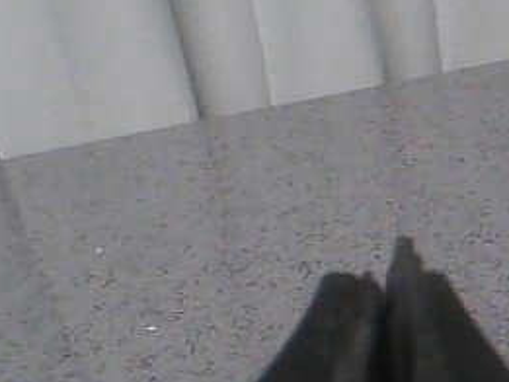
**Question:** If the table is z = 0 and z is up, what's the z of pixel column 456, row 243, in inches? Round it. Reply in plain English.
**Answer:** It's 0 in up.

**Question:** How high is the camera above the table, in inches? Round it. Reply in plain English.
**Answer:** The camera is at 10 in.

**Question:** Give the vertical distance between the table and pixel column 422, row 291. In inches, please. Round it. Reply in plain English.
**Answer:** It's 8 in up.

